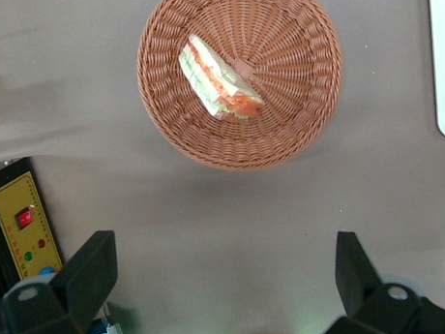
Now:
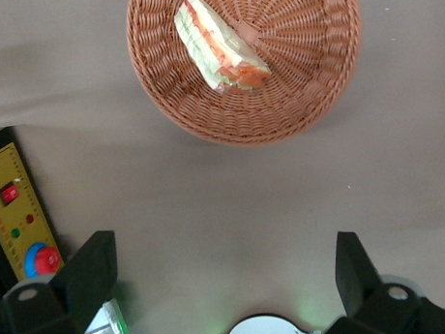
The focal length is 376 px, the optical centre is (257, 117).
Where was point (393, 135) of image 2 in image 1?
[379, 159]
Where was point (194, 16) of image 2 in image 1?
[196, 55]
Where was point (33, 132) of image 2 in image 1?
[48, 162]
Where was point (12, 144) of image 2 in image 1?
[28, 173]
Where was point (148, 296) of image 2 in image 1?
[150, 324]
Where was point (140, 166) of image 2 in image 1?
[146, 192]
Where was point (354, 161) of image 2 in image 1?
[344, 185]
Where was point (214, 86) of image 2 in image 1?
[213, 113]
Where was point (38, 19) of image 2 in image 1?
[59, 60]
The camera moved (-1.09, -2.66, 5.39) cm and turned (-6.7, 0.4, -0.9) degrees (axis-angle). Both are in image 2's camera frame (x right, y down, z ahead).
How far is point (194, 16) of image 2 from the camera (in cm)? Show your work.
Same point in image 1: (196, 55)
Lens distortion: small
Corrected for the turn = (196, 55) rotated by (6.7, -0.4, 0.9) degrees = (193, 8)
Disparity in y = 8 - 16 = -8 px, too small to triangulate
Depth: about 45.9 cm
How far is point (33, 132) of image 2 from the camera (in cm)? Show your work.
Same point in image 1: (48, 162)
Lens distortion: small
Corrected for the turn = (48, 162) rotated by (6.7, -0.4, 0.9) degrees = (46, 115)
Disparity in y = 115 - 132 = -17 px
Pixels from centre = 115 - 117 = -2 px
Depth = (focal length * move down - pixels from centre * move ahead) / disparity = (376 * (-2.66) - (-2) * 5.39) / (-17) = (-1000.16 - (-10.78)) / (-17) = -989.38 / (-17) = 58.2 cm
